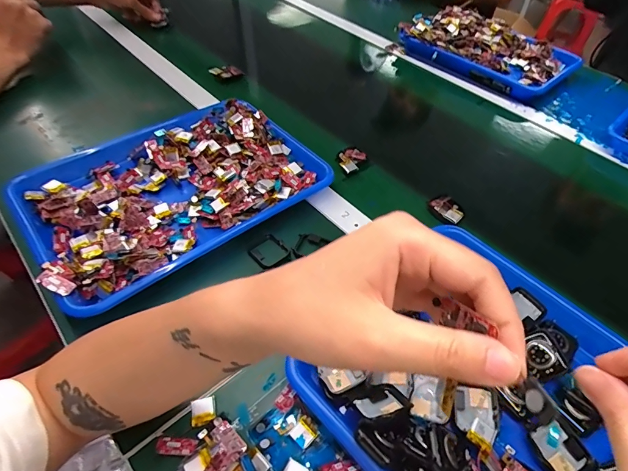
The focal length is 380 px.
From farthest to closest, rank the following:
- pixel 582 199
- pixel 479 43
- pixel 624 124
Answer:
pixel 582 199 > pixel 479 43 > pixel 624 124

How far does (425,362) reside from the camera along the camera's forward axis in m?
0.134

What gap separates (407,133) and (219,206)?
1.281 metres

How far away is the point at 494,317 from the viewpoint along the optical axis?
14.2 centimetres

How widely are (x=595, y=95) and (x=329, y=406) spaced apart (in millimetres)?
807

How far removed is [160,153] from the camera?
0.528 m

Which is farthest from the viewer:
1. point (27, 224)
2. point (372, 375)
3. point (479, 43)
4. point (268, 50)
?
point (268, 50)

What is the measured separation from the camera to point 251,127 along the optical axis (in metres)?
0.542

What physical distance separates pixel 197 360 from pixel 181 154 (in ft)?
1.242

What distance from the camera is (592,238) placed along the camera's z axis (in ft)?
3.242

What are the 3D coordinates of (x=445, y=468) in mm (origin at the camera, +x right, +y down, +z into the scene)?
(92, 162, 260)

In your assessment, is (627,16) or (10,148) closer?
(10,148)

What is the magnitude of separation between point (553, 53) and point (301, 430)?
90.1 centimetres

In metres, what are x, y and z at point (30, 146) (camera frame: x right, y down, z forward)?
(-0.442, -0.140, 0.632)

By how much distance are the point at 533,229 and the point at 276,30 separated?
3.499 ft

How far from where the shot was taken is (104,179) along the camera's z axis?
0.536 meters

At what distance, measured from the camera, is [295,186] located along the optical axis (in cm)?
48.3

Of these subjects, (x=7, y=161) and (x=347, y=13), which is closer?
(x=7, y=161)

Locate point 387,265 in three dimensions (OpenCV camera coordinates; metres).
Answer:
(0.029, 0.012, 0.147)

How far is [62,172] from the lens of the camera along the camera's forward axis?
0.521 meters

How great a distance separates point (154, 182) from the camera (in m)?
0.520

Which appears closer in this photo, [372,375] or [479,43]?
[372,375]

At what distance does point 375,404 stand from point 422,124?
1429mm
